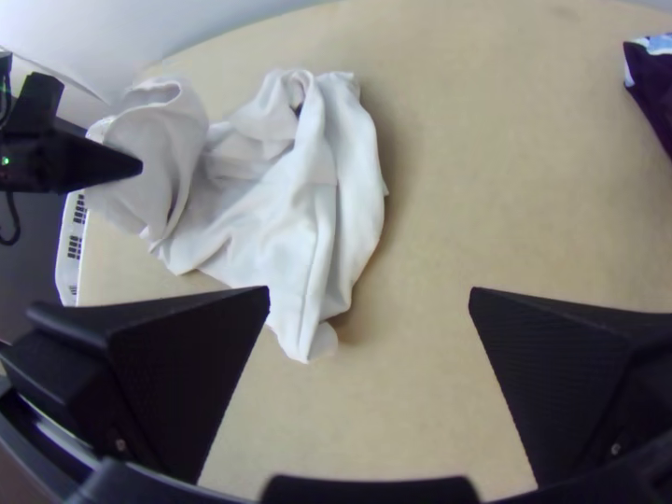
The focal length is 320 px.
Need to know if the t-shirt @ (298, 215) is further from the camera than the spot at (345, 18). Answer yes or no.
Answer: No
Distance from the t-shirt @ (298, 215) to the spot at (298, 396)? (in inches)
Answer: Approximately 7.1 inches
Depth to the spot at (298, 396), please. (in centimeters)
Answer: Approximately 30.1 centimeters
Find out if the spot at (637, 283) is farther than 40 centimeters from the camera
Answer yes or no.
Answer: No
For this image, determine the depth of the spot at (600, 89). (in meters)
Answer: Approximately 0.188 meters
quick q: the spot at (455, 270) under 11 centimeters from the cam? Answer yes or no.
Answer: No
